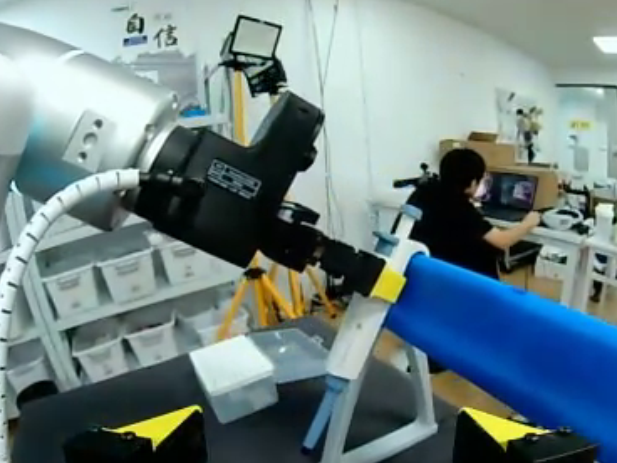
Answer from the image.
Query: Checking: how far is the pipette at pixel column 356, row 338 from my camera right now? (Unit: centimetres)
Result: around 26.2 cm
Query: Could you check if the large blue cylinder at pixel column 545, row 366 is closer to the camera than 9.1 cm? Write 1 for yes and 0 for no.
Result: 0
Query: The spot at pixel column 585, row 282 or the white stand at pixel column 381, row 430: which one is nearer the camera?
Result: the white stand at pixel column 381, row 430
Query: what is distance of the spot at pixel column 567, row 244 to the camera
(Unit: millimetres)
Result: around 1310 mm
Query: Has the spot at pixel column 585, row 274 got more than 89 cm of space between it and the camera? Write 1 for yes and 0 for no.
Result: 1
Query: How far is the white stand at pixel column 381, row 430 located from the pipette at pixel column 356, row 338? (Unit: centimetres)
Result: around 24.0 cm
